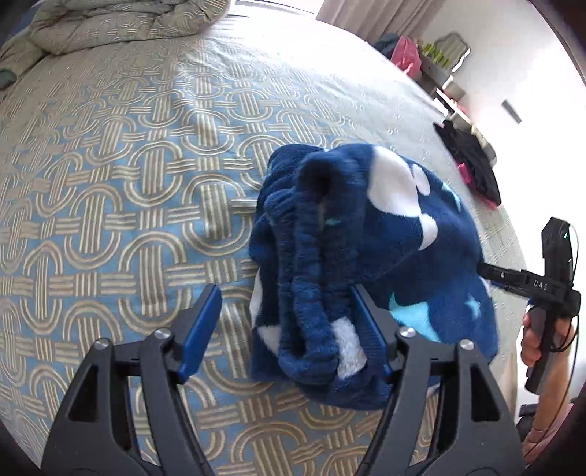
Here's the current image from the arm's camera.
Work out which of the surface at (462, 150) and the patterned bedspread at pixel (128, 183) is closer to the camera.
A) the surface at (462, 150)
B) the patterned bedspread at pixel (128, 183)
B
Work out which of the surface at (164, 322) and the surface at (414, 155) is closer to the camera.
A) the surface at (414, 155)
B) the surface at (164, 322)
B
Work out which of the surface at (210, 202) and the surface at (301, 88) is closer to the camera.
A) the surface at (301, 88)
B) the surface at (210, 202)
B
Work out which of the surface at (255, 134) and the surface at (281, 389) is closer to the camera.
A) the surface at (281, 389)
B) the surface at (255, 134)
A
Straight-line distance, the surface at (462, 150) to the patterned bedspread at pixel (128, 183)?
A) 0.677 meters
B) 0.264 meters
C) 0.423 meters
A
